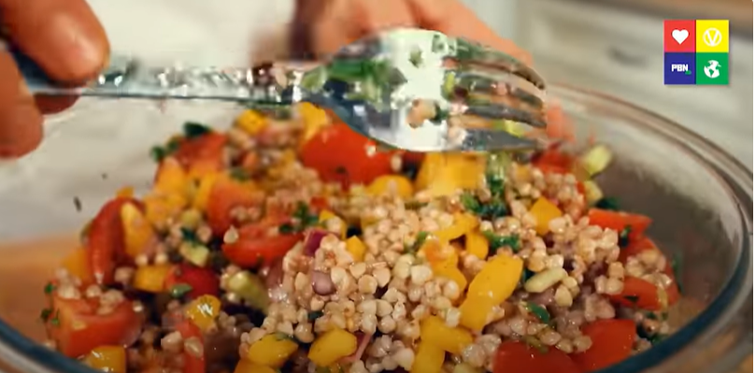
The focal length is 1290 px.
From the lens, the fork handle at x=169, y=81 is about 32 centimeters away.
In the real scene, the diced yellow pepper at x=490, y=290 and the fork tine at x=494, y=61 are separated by 7 centimeters, point to point.
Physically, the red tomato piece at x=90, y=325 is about 2 centimeters in length.
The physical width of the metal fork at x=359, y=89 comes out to 2 centimeters.
